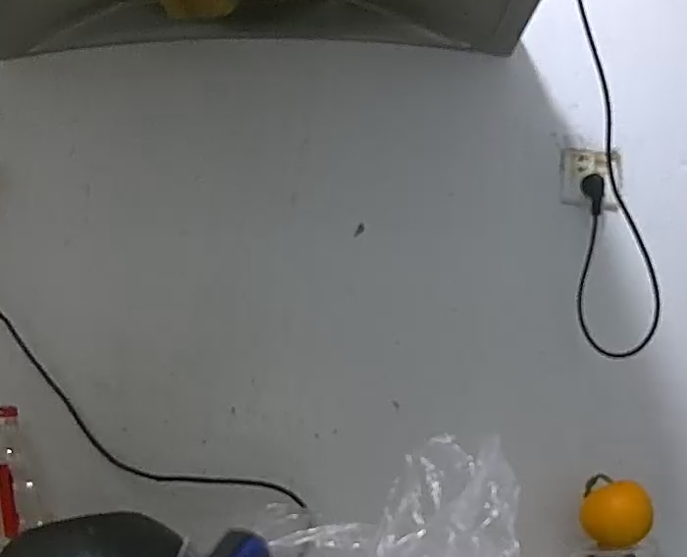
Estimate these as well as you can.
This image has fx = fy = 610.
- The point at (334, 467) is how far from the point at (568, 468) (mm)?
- 333 mm
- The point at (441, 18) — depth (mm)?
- 815 mm
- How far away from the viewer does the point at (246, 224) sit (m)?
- 0.842 m
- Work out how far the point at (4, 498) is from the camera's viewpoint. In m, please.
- 0.695 m
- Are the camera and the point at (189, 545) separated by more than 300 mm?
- Yes
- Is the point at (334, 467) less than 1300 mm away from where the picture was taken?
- Yes
